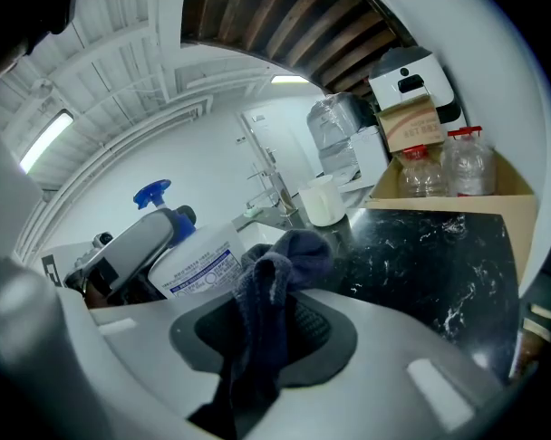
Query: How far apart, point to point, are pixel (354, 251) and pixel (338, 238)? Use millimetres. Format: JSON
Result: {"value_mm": 49}
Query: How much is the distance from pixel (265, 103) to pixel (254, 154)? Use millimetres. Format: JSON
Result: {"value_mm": 1300}
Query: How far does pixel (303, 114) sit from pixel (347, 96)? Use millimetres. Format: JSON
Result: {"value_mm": 2494}
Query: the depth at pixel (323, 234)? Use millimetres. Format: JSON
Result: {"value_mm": 275}
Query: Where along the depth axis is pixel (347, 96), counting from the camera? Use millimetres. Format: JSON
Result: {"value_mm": 869}
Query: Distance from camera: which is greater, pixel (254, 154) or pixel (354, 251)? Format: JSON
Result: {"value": "pixel (254, 154)"}
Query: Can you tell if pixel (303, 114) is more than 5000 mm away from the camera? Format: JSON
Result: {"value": false}
